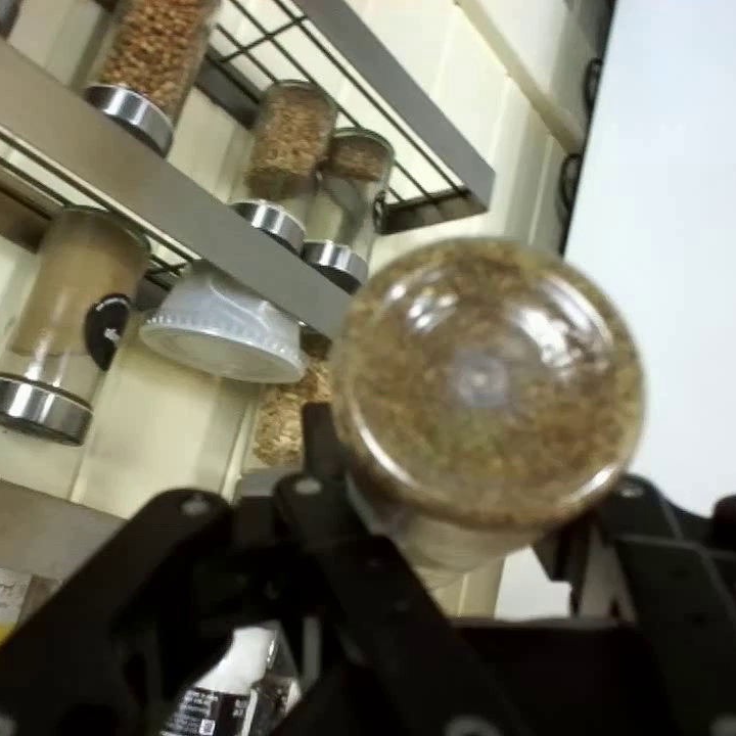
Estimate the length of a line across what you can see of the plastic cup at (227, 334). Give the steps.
Physical span ~ 6.6 cm
Opposite edges: (164, 300), (302, 375)
Span in pixels = sqrt((302 - 164)**2 + (375 - 300)**2) = 157 px
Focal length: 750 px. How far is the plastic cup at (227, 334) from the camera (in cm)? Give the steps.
Distance = focal length * physical span / span in pixels = 750 * 6.6 / 157 = 31.5 cm
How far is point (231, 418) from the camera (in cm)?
39.4
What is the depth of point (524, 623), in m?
0.10
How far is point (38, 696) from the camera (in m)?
0.08
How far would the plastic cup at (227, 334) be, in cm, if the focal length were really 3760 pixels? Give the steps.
Distance = focal length * physical span / span in pixels = 3760 * 6.6 / 157 = 158.1 cm
